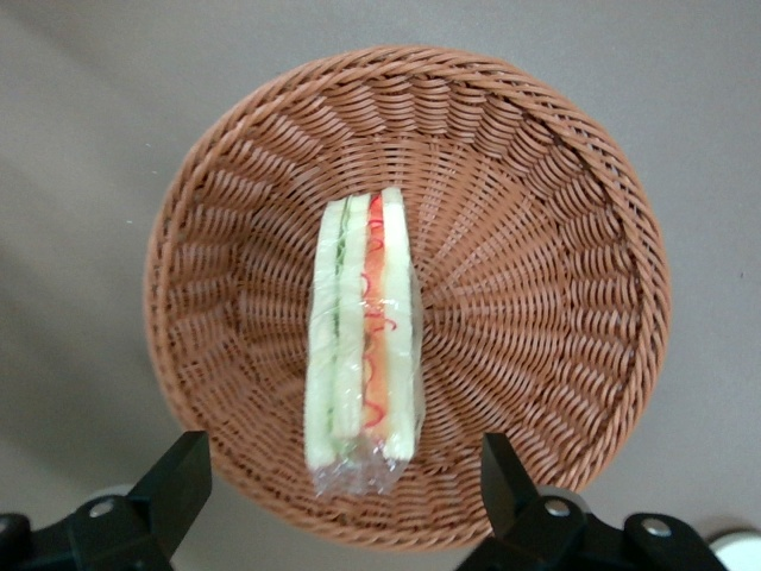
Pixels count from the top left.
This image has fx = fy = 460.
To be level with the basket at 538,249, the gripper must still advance 0.129 meters.
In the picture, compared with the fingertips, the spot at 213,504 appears lower.
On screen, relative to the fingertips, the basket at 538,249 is higher.
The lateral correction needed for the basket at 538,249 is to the right.
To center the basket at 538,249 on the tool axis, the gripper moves 0.107 meters to the right and 0.058 meters up.
